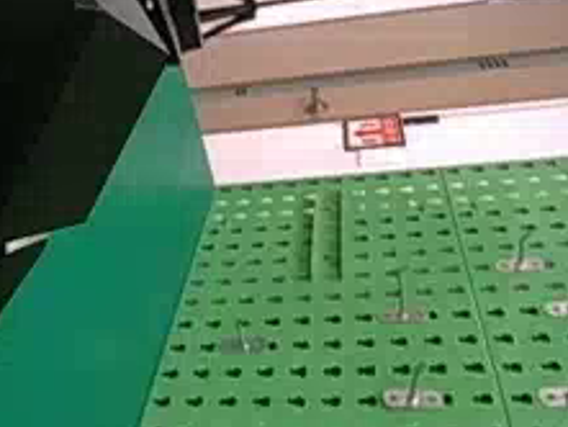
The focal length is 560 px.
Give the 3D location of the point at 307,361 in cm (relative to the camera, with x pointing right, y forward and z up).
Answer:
(3.4, 84.0, -22.0)

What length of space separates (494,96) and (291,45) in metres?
0.95

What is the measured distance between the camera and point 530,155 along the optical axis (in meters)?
1.40

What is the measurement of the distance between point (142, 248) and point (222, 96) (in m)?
1.26

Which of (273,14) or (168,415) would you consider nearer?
(168,415)

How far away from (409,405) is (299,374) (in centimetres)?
17.0

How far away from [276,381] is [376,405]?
146 mm

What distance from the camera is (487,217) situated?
1.04 metres

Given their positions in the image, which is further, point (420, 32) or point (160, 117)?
point (420, 32)

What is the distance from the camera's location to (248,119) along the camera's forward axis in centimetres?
181.8

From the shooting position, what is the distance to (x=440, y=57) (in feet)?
6.56

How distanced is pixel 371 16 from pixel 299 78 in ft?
2.22

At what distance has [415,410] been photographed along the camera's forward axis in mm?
751

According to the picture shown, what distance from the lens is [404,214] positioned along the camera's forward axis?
3.553ft

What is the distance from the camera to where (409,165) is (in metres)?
1.45

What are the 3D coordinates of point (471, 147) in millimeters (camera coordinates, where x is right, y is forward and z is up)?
(495, 1471, 174)

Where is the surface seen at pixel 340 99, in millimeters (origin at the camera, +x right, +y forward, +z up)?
(188, 1846, 383)

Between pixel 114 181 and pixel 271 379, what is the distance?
36.5 centimetres

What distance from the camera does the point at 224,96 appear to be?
2012 mm

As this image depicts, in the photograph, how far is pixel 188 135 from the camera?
1.12 meters

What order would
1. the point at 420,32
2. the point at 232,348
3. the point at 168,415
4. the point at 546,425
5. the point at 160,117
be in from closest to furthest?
the point at 546,425 → the point at 168,415 → the point at 232,348 → the point at 160,117 → the point at 420,32

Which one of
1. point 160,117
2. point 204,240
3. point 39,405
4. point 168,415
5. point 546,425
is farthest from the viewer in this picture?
point 204,240

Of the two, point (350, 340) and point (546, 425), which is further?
point (350, 340)
